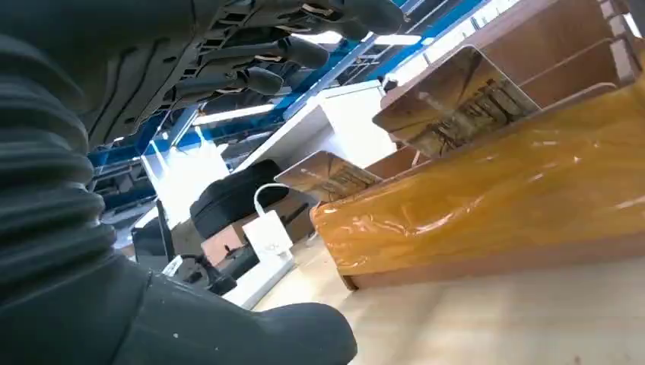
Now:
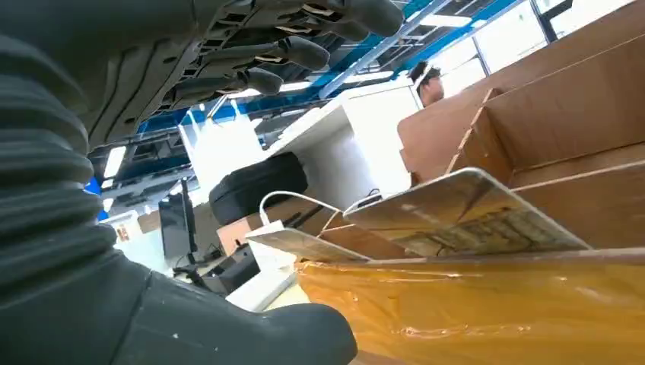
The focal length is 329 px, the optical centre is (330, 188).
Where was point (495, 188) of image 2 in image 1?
[483, 61]
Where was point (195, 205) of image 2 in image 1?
[171, 228]
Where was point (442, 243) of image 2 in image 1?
[444, 135]
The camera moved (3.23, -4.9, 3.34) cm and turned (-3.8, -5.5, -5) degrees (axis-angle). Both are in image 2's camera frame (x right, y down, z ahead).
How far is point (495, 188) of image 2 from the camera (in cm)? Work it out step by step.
Match in image 1: (483, 61)
Lens distortion: small
Corrected for the turn = (483, 61) rotated by (3.8, 5.5, 5) degrees = (541, 44)
Disparity in y = 44 - 188 = -144 px
Pixels from centre = 44 - 188 = -144 px
Depth = (focal length · move down - pixels from centre · move ahead) / disparity = (329 · (-4.9) - (-144) · 3.34) / (-144) = (-1612.1 - (-480.96)) / (-144) = -1131.14 / (-144) = 7.9 cm
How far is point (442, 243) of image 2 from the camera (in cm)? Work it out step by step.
Match in image 1: (444, 135)
Lens distortion: small
Corrected for the turn = (444, 135) rotated by (3.8, 5.5, 5) degrees = (488, 122)
Disparity in y = 122 - 243 = -121 px
Pixels from centre = 122 - 188 = -66 px
Depth = (focal length · move down - pixels from centre · move ahead) / disparity = (329 · (-4.9) - (-66) · 3.34) / (-121) = (-1612.1 - (-220.44)) / (-121) = -1391.66 / (-121) = 11.5 cm
